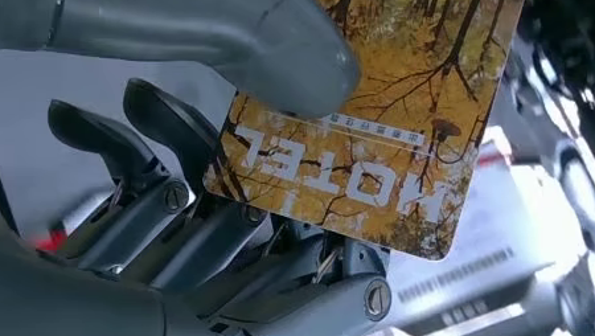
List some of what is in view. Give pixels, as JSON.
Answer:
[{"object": "room key", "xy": [382, 58]}]

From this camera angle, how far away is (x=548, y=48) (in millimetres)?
1847

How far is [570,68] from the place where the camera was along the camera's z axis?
180.1 cm

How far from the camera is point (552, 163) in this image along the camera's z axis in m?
1.753

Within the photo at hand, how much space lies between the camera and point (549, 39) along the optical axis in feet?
6.045
